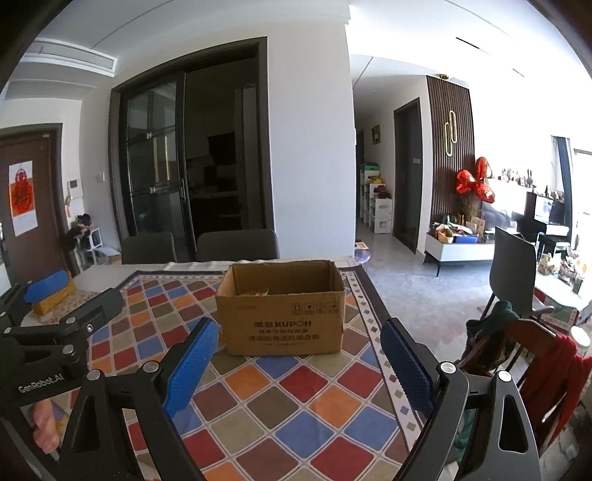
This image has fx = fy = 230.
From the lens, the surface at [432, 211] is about 2323 millimetres away.
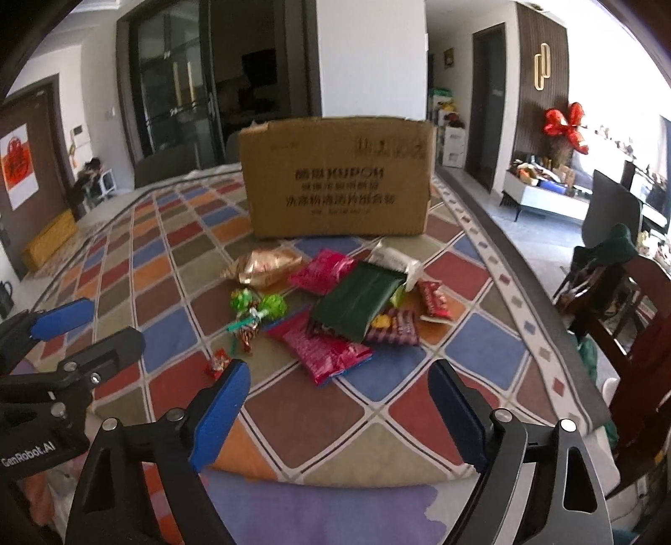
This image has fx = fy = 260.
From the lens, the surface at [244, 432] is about 153 millimetres away.
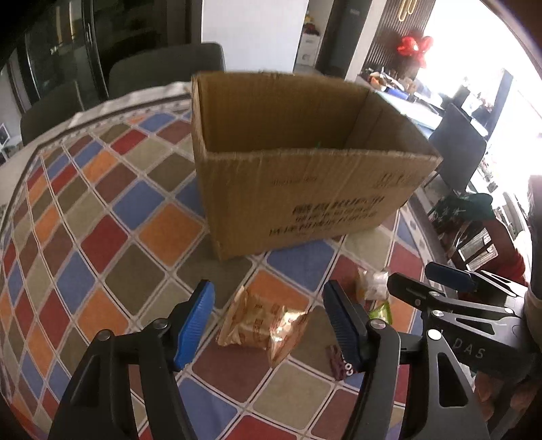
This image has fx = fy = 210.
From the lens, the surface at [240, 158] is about 104 millimetres away.
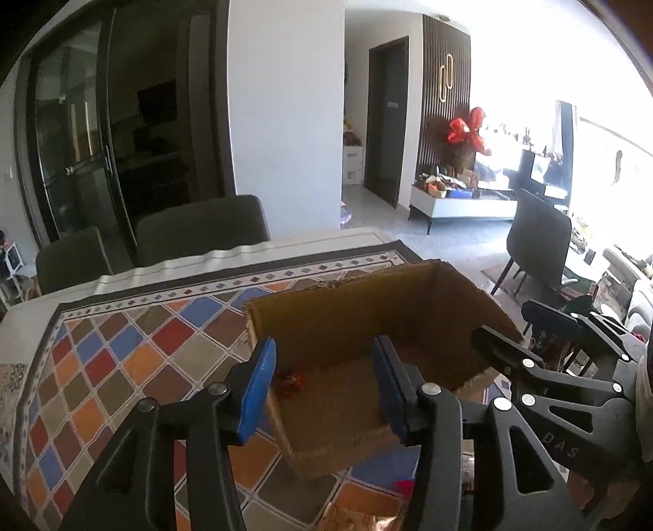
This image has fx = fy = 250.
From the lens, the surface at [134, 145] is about 2268 millimetres away.
